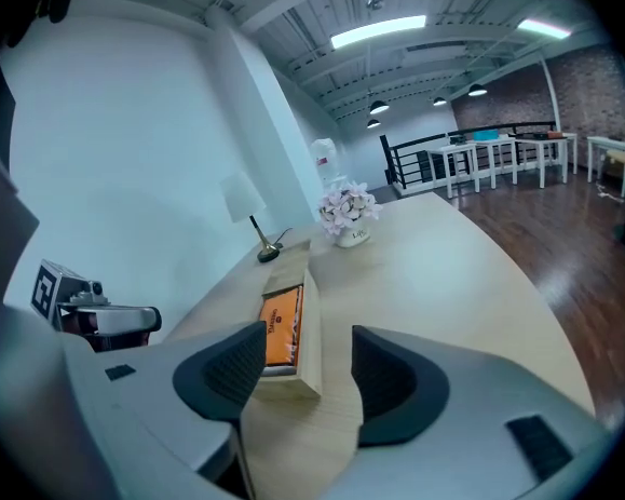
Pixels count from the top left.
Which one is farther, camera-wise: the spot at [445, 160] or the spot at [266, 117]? spot at [445, 160]
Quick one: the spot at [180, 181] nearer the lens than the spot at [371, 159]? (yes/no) yes
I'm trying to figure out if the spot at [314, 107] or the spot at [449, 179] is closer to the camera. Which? spot at [449, 179]
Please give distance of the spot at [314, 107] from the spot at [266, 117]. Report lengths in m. 3.61
